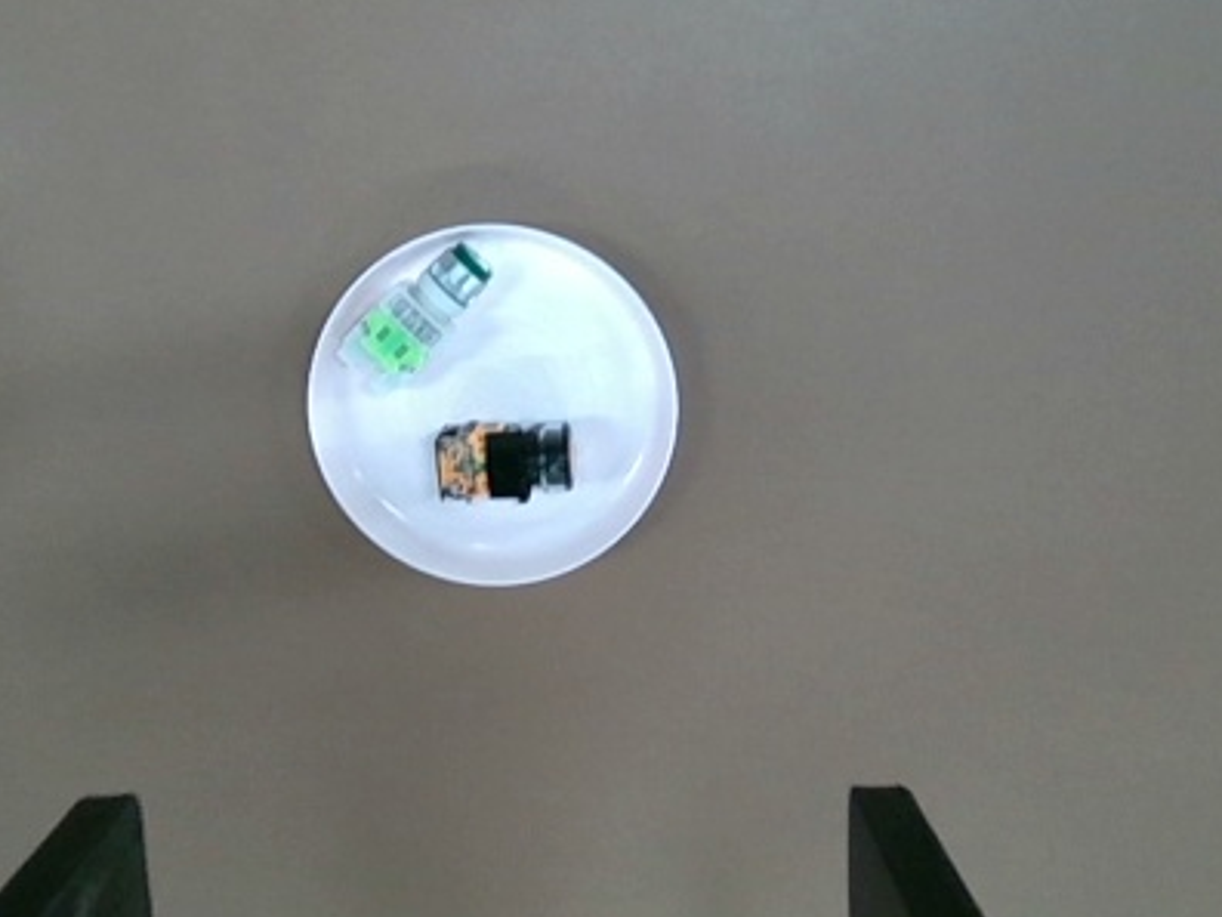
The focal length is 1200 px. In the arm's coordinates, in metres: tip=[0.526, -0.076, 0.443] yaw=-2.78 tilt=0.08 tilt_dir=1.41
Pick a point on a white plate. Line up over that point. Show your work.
White plate: pixel (556, 341)
Where the gripper would land: (580, 332)
Gap right in the image ≈ -0.011 m
Gap up in the image ≈ -0.004 m
Image right, in the arm's axes = (cos(yaw), sin(yaw)) = (cos(-2.78), sin(-2.78)) = (-0.935, -0.354)
Image up, in the arm's axes = (-sin(yaw), cos(yaw)) = (0.354, -0.935)
Move = gap right × image right + gap up × image up = -0.011 × (-0.935, -0.354) + (-0.004) × (0.354, -0.935) = (0.009, 0.008) m
Goal = tip + move = (0.526, -0.076) + (0.009, 0.008) = (0.535, -0.068) m
Distance to move = √(0.009² + 0.008²) = 0.012 m
Lined up before the move (within 0.02 m)? 0.012 < 0.02, so yes
